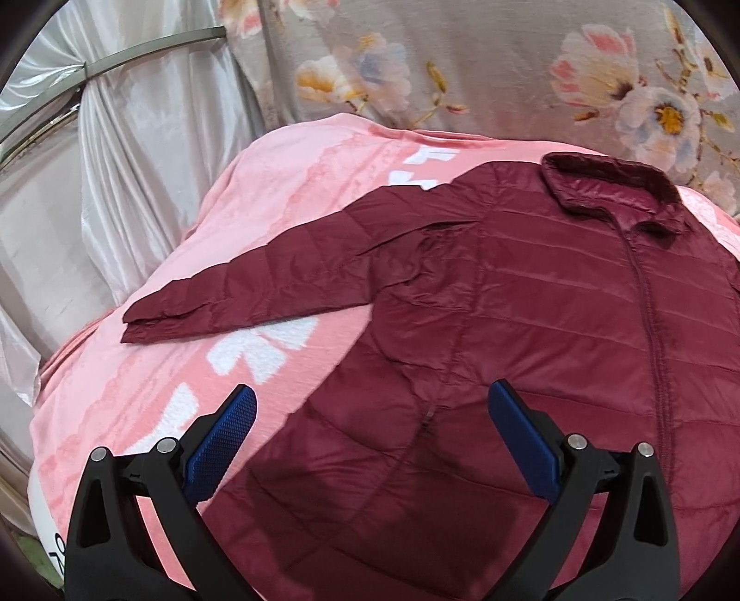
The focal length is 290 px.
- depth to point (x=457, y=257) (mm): 274
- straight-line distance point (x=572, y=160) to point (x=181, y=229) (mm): 725
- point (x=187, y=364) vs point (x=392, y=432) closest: point (x=392, y=432)
